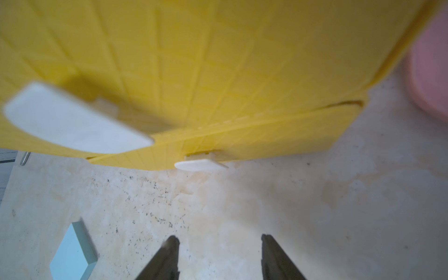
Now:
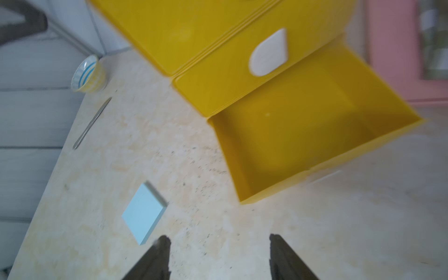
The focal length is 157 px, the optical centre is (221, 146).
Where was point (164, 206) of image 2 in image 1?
[94, 260]
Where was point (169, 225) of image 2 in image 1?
out of view
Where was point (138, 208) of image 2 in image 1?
[66, 258]
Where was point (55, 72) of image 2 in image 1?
out of view
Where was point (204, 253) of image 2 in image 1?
out of view
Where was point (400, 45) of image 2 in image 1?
out of view
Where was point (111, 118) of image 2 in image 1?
hidden
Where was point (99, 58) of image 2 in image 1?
hidden
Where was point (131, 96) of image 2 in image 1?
hidden
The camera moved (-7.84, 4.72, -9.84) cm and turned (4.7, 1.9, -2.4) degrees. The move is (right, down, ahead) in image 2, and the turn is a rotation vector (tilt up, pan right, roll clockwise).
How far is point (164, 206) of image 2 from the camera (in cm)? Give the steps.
In image 1: (94, 260)
Lens distortion: small, but non-square pixels can throw off triangulation
Depth by eye ≈ 28.9 cm
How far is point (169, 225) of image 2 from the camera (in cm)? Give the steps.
In image 1: out of view, so can't triangulate
Depth by eye ≈ 27.7 cm
